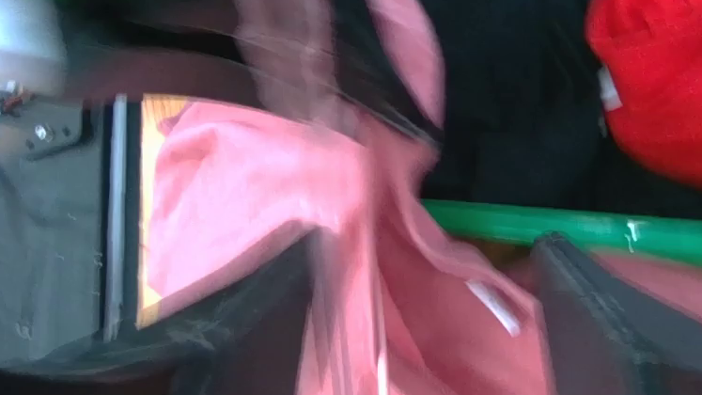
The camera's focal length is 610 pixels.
[request] Give me the depth of the point at (215,156). Round it.
[reply] 14 inches
[request] Where along the depth axis is the point at (548,101), counting from the camera? Round it.
[reply] 10 inches
[request] Could you estimate how far the point at (238,40) is from the camera? Round it.
[reply] 6 inches
[request] Tell me the distance from the viewpoint to the point at (466,306). Round it.
[reply] 10 inches
[request] Could you estimate how far the point at (48,225) is from the camera? Round it.
[reply] 19 inches
[request] The point at (180,142) is less than 9.3 inches from camera, true? True or false?
[reply] False
